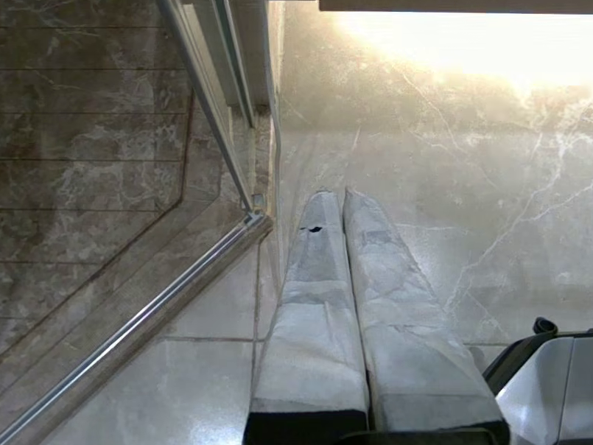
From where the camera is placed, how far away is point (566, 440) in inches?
16.37

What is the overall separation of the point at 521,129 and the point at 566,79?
0.385ft

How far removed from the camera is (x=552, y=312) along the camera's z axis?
0.658 metres

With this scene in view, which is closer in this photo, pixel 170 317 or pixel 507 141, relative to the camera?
pixel 170 317

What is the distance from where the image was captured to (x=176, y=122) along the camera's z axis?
74.0 cm

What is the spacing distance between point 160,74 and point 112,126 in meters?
0.110

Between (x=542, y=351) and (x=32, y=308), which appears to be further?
(x=32, y=308)

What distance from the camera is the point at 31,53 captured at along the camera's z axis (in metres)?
0.781

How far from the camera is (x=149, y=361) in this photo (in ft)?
2.164

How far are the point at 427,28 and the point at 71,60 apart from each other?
57.0cm

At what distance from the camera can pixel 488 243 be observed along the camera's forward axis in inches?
27.51

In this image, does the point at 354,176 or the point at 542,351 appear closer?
the point at 542,351

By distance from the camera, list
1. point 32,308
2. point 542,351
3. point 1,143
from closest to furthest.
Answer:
point 542,351, point 32,308, point 1,143

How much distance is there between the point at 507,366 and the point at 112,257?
51.4 centimetres

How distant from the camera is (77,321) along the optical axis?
0.657 meters

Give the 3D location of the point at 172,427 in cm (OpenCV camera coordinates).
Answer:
(-16.2, 26.9, 63.5)

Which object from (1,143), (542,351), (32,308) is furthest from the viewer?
(1,143)

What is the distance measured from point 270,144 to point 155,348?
32.7cm

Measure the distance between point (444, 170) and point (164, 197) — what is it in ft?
1.355

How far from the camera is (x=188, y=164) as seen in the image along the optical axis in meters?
0.722

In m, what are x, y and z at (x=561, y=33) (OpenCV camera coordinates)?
(0.429, -0.305, 0.790)

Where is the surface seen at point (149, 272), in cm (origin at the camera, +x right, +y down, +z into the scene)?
(-19.8, 6.8, 66.3)

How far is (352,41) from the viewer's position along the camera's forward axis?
788 millimetres
